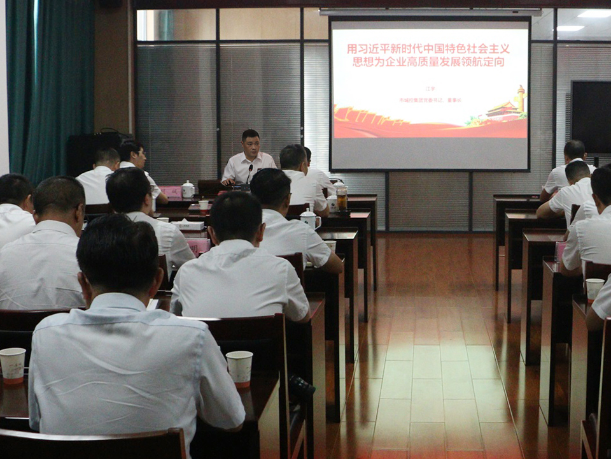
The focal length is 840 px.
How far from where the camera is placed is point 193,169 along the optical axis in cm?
930

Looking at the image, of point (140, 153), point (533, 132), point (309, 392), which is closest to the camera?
point (309, 392)

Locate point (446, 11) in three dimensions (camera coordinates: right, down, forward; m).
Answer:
(1.46, -2.27, 8.63)

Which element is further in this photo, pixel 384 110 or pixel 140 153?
pixel 384 110

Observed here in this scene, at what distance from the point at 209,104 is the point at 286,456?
711cm

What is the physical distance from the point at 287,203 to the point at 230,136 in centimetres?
564

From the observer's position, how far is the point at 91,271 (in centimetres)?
188

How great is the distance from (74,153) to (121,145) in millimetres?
1703

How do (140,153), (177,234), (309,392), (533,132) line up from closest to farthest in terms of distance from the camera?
(309,392) → (177,234) → (140,153) → (533,132)

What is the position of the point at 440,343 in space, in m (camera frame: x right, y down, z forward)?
(0.81, 0.68, 5.02)

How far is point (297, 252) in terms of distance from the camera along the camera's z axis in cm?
355

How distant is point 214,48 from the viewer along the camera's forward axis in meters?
9.12

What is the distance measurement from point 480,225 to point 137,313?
766cm

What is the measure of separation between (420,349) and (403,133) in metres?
4.27

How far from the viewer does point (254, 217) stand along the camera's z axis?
2.80 meters

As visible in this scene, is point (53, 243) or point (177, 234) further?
point (177, 234)

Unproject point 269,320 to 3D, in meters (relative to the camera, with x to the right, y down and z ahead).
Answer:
(-0.09, 0.24, 2.31)

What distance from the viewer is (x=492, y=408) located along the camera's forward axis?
394 centimetres

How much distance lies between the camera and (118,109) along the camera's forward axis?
9113 millimetres

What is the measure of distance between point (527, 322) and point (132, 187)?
2275mm

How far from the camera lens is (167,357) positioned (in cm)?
172

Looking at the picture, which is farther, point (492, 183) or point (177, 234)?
point (492, 183)

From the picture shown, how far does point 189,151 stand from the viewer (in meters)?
9.28
